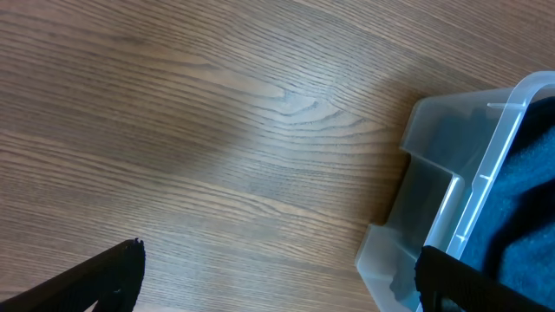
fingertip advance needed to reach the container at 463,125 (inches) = 6.8
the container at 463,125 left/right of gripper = right
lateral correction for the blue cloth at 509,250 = right
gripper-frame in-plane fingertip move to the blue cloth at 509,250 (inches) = 7.8 to the right, 4.1 down
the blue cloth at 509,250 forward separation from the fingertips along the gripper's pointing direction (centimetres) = 10.9
